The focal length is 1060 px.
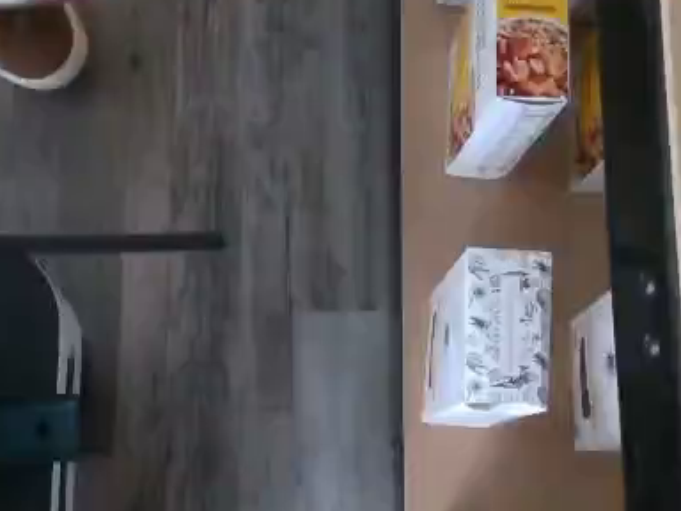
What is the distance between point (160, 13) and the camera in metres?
1.113

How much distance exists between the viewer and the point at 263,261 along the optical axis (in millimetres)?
1059

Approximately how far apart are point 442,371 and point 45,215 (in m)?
0.445

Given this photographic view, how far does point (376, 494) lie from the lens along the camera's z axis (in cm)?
101.4

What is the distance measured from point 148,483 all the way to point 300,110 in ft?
1.317

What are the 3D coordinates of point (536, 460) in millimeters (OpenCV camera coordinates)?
(170, 178, 944)

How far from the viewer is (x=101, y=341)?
1034 millimetres

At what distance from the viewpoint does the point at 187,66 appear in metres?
1.101

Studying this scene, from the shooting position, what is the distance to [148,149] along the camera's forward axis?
3.536ft

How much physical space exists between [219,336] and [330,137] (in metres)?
0.233

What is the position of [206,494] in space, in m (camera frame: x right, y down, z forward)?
(-0.127, 0.226, 1.009)

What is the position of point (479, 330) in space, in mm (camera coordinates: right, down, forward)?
(104, 56, 807)

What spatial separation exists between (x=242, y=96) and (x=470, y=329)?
0.414 m

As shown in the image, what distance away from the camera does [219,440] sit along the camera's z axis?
40.16 inches

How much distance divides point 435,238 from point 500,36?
0.697ft

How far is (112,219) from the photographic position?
1.061 metres

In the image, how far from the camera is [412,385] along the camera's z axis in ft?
3.157

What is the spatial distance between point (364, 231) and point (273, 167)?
0.370 ft
